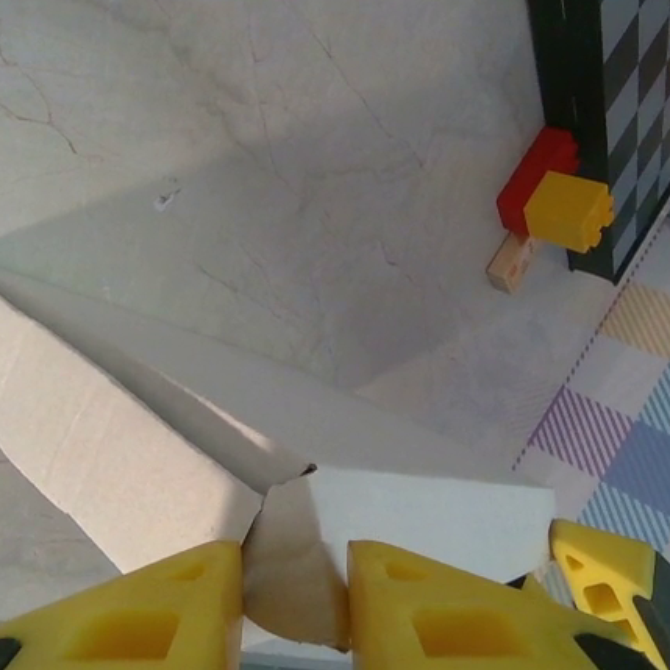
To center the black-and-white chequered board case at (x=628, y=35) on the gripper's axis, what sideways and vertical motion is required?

right: 7.6 inches, then up: 3.0 inches

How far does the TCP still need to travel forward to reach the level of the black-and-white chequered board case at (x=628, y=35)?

12.5 inches

